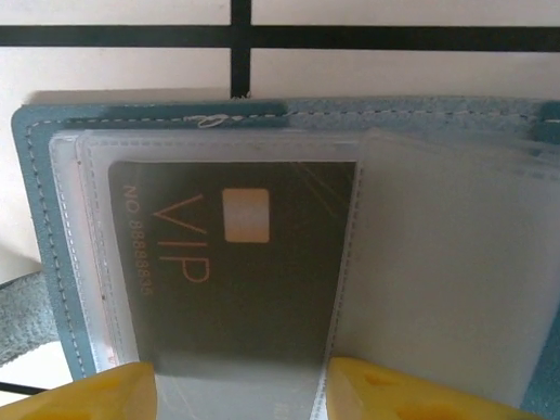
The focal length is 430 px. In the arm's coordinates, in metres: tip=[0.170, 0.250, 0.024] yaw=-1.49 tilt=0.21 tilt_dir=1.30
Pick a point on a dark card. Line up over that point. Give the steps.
Dark card: at (232, 276)
Spot straight below the gripper: (243, 373)
Gap right in the image ≈ -0.001 m
Gap up in the image ≈ 0.025 m
Image right, in the arm's axes = (cos(yaw), sin(yaw)) = (cos(-1.49), sin(-1.49)) = (0.081, -0.997)
Image up, in the arm's axes = (-sin(yaw), cos(yaw)) = (0.997, 0.081)
Move = gap right × image right + gap up × image up = -0.001 × (0.081, -0.997) + 0.025 × (0.997, 0.081) = (0.025, 0.003) m
New position = tip + move = (0.170, 0.250) + (0.025, 0.003) = (0.195, 0.253) m
Distance to move = √(0.025² + 0.003²) = 0.025 m
Lined up before moving (within 0.02 m)? 0.025 ≥ 0.02, so no
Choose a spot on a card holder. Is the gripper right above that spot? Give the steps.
Card holder: at (157, 113)
Spot straight below the gripper: (243, 373)
Gap right in the image ≈ -0.016 m
Gap up in the image ≈ 0.057 m
Image right, in the arm's axes = (cos(yaw), sin(yaw)) = (cos(-1.49), sin(-1.49)) = (0.081, -0.997)
Image up, in the arm's axes = (-sin(yaw), cos(yaw)) = (0.997, 0.081)
Move = gap right × image right + gap up × image up = -0.016 × (0.081, -0.997) + 0.057 × (0.997, 0.081) = (0.056, 0.021) m
New position = tip + move = (0.170, 0.250) + (0.056, 0.021) = (0.226, 0.271) m
Distance to move = √(0.056² + 0.021²) = 0.060 m
Lined up (within 0.02 m)? 0.060 ≥ 0.02, so no
